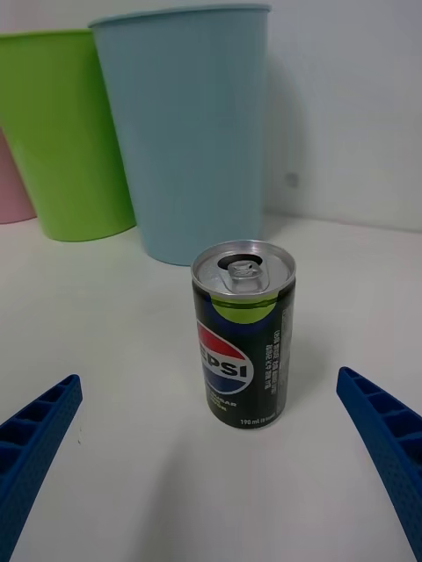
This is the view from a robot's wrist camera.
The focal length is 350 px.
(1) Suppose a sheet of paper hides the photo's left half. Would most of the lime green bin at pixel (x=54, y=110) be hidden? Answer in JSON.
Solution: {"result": "yes"}
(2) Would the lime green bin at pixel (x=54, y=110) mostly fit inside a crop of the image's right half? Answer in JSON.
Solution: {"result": "no"}
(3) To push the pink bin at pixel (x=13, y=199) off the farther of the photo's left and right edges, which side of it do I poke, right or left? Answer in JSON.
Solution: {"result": "left"}
